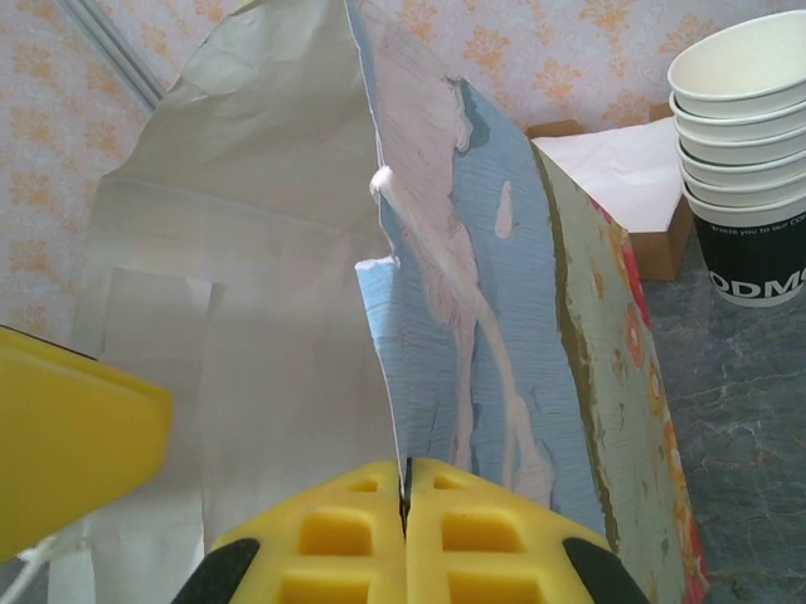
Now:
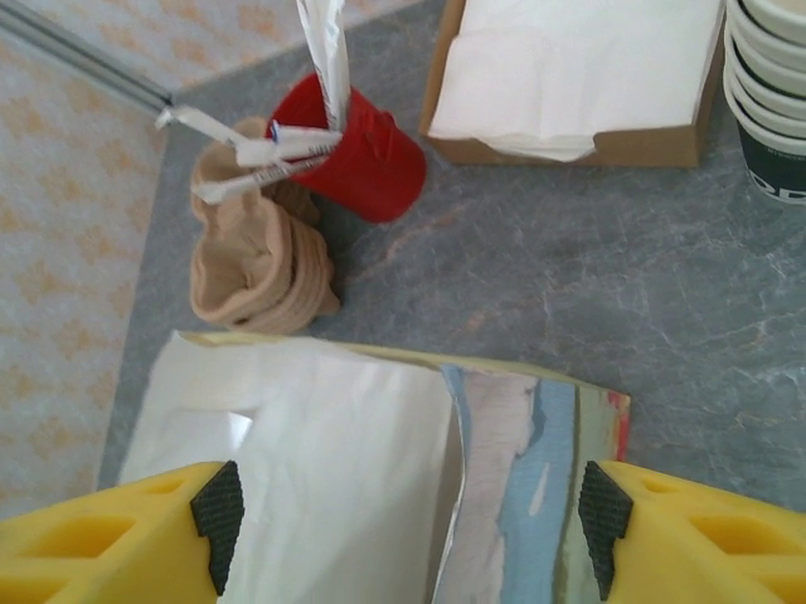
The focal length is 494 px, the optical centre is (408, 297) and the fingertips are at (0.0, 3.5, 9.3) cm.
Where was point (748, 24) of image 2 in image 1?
[681, 111]
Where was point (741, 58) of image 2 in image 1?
[682, 146]
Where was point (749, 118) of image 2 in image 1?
[697, 199]
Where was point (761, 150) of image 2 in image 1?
[710, 232]
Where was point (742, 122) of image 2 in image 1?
[692, 202]
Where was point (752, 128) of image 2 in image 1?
[698, 203]
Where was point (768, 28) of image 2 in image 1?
[691, 110]
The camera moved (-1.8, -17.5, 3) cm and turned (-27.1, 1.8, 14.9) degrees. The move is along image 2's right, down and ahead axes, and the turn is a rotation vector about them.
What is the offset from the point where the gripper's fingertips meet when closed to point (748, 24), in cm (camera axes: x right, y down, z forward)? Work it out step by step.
Same point in image 1: (681, 111)
Lens distortion: small
Corrected for the turn = (681, 111) rotated by (27.1, -1.8, -14.9) degrees = (657, -343)
Parallax in y = -343 - 24 = -367 px
Pixels from centre = -343 - 297 = -640 px
Depth = (focal length * move down - pixels from centre * move ahead) / parallax = (494 * (-17.5) - (-640) * 3) / (-367) = (-8645 - (-1920)) / (-367) = -6725 / (-367) = 18.3 cm
Right of the camera ~ 12.8 cm
Down from the camera ~ -10.3 cm
Offset = (right, down, depth) - fingertips = (12.8, -10.3, 18.3) - (0.0, 3.5, 9.3) = (12.8, -13.8, 9.0) cm
If I closed now, would that point be between the fingertips? no
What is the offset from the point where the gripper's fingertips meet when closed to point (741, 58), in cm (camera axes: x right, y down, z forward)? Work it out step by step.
Same point in image 1: (682, 146)
Lens distortion: small
Corrected for the turn = (682, 146) rotated by (27.1, -1.8, -14.9) degrees = (659, -274)
Parallax in y = -274 - 58 = -332 px
Pixels from centre = -274 - 297 = -571 px
Depth = (focal length * move down - pixels from centre * move ahead) / parallax = (494 * (-17.5) - (-571) * 3) / (-332) = (-8645 - (-1713)) / (-332) = -6932 / (-332) = 20.9 cm
Right of the camera ~ 14.3 cm
Down from the camera ~ -10.3 cm
Offset = (right, down, depth) - fingertips = (14.3, -10.3, 20.9) - (0.0, 3.5, 9.3) = (14.3, -13.8, 11.6) cm
If I closed now, would that point be between the fingertips? no
